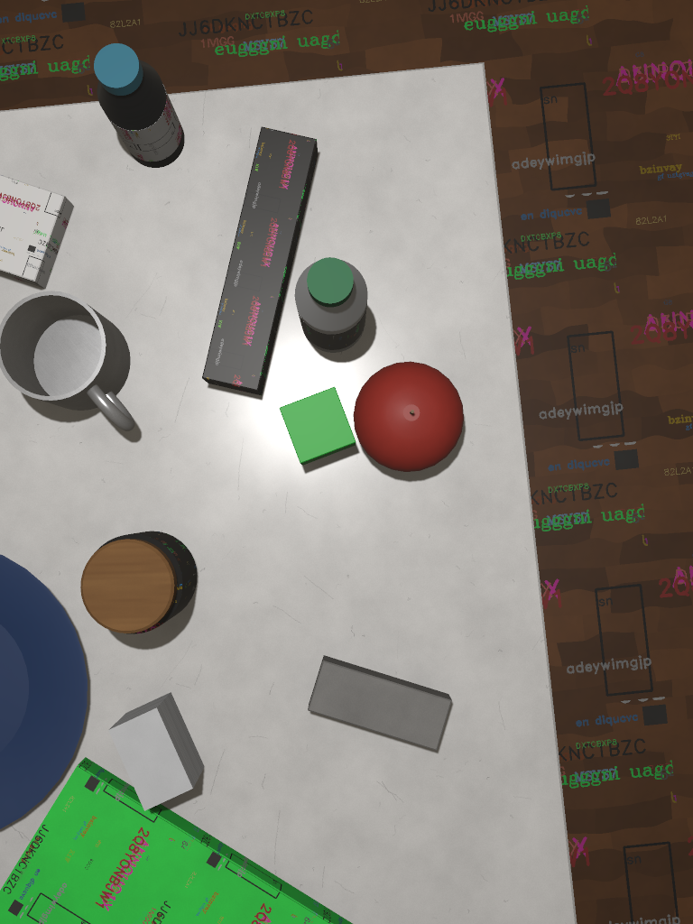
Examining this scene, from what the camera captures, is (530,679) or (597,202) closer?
(530,679)

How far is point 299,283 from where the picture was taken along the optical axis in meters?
0.69

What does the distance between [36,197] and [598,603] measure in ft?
3.30

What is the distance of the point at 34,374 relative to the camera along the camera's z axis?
790 millimetres

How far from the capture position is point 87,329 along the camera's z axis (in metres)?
0.80

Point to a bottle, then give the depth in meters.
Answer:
(331, 304), 0.653 meters

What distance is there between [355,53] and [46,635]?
1.06 m

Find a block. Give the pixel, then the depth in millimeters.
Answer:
[380,702], 761 millimeters

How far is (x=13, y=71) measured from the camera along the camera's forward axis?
149.6 cm

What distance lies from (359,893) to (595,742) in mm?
765

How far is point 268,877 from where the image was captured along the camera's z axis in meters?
0.77

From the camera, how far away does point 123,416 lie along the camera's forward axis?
73.4 centimetres

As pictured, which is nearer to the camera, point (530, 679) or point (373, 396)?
point (373, 396)

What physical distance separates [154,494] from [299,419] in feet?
0.45

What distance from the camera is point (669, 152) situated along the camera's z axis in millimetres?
1491

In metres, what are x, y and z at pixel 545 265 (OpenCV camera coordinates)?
(0.293, -0.289, 1.485)

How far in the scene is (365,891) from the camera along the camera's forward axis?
0.78 m

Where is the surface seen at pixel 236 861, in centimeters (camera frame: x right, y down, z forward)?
(-8.3, 30.3, 76.5)

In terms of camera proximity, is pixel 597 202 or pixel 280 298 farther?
pixel 597 202
